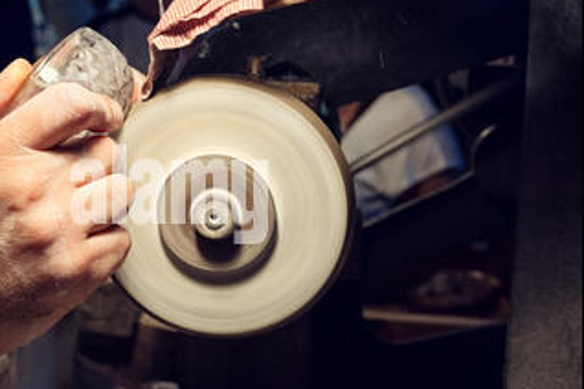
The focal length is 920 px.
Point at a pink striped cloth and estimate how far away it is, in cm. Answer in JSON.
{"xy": [210, 13], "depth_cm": 53.3}
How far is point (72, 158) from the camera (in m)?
0.511
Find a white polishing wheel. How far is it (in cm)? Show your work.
Position in the image: (221, 215)
Endpoints: (228, 77), (237, 334)
Size in pixels = √((237 − 228)² + (334 − 77)²) = 257 px
Physical size ≈ 15.5 cm
Distance = focal length × physical size / size in pixels = 920 × 15.5 / 257 = 55.5 cm
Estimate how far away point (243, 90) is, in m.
0.553
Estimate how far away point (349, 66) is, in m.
0.657
